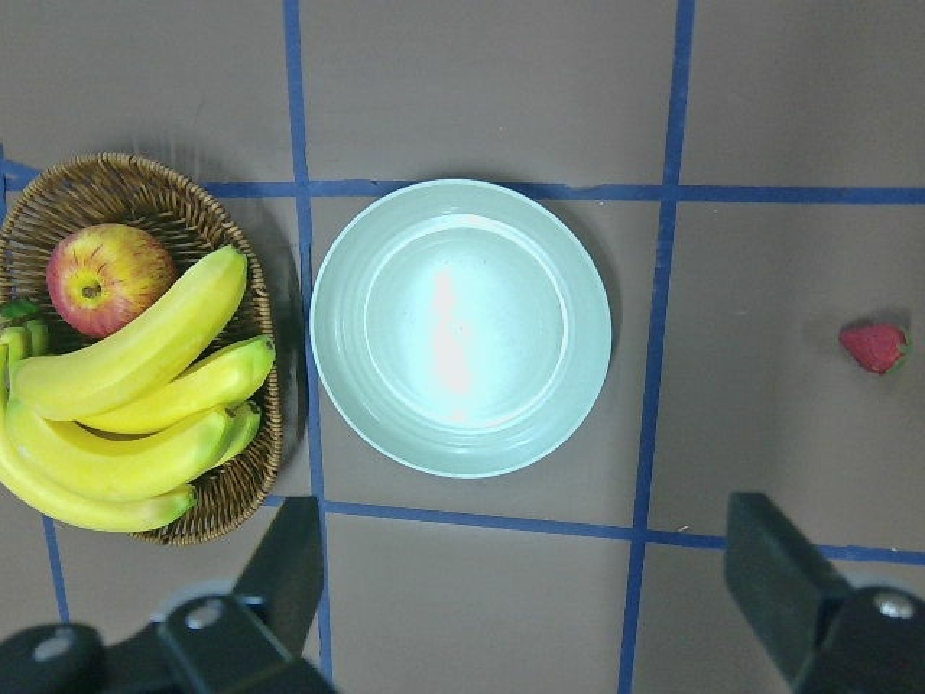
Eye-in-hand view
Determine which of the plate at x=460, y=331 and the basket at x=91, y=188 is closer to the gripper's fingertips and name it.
plate
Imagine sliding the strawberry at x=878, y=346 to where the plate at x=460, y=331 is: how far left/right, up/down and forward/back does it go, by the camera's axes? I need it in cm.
left: 24.6; up: 1.0; forward: 5.9
